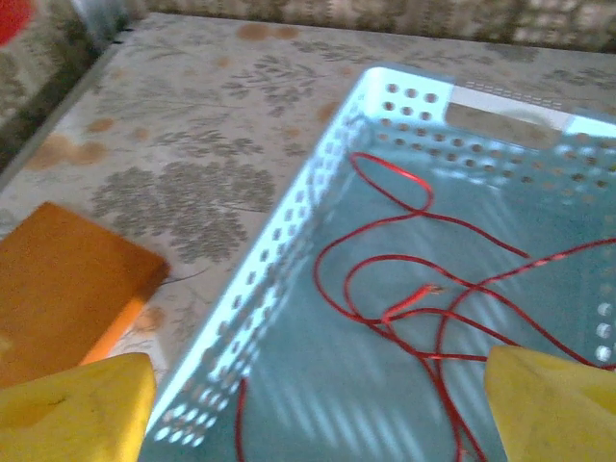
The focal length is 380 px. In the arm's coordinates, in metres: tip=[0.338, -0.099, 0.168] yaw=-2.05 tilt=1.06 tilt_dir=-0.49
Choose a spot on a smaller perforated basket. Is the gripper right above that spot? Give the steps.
Smaller perforated basket: at (521, 166)
Spot straight below the gripper: (313, 438)
Offset right in the image ≈ 0.159 m
Offset up in the image ≈ 0.177 m
Image right, in the arm's axes = (cos(yaw), sin(yaw)) = (cos(-2.05), sin(-2.05)) = (-0.461, -0.887)
Image up, in the arm's axes = (-sin(yaw), cos(yaw)) = (0.887, -0.461)
Move = offset right × image right + offset up × image up = 0.159 × (-0.461, -0.887) + 0.177 × (0.887, -0.461) = (0.084, -0.223) m
Target = tip + move = (0.338, -0.099) + (0.084, -0.223) = (0.422, -0.322) m
Length of the move = √(0.084² + (-0.223)²) = 0.238 m
Lined up (within 0.02 m)? 0.238 ≥ 0.02, so no
